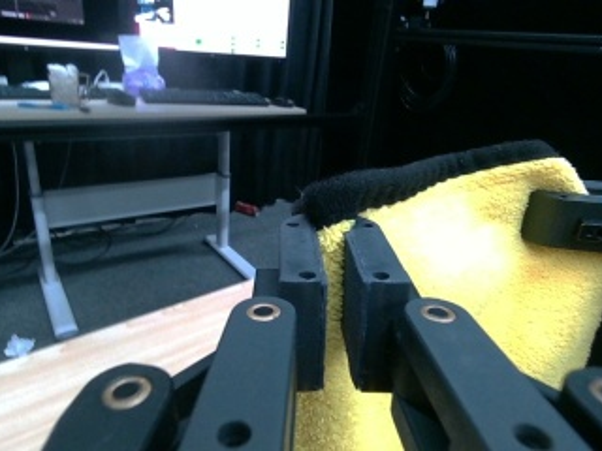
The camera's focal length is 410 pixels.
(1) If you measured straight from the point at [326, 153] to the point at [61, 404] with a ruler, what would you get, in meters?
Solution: Roughly 1.379 meters
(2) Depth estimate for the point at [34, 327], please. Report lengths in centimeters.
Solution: Roughly 136.1 centimeters
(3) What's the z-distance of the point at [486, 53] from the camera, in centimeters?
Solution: Roughly 127.1 centimeters
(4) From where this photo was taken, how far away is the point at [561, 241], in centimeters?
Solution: Roughly 17.6 centimeters
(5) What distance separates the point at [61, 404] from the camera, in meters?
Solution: Roughly 0.377 meters
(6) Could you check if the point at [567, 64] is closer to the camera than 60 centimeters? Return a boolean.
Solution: False
